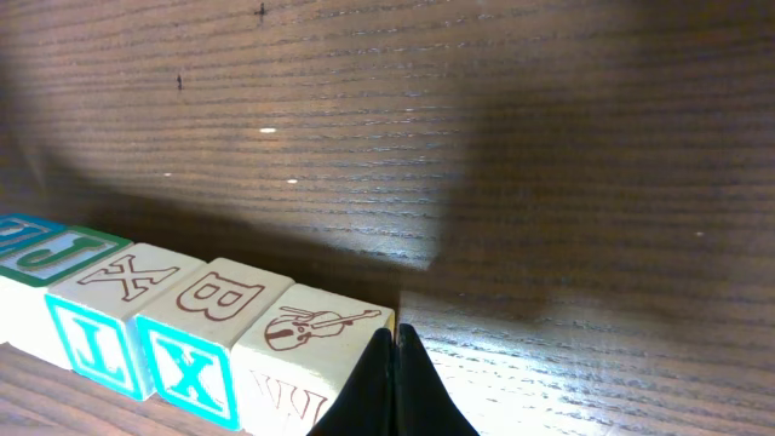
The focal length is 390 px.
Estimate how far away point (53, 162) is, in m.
0.155
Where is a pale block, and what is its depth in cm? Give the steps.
Pixel: (195, 321)
Edges: (177, 404), (229, 261)
Apparent size = √((229 - 177)² + (404 - 261)²) = 152 px
Physical size ≈ 4.1 cm
Depth = focal length · physical size / apparent size = 390 · 4.1 / 152 = 10.5 cm
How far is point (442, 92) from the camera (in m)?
0.104
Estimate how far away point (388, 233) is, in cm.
11.4
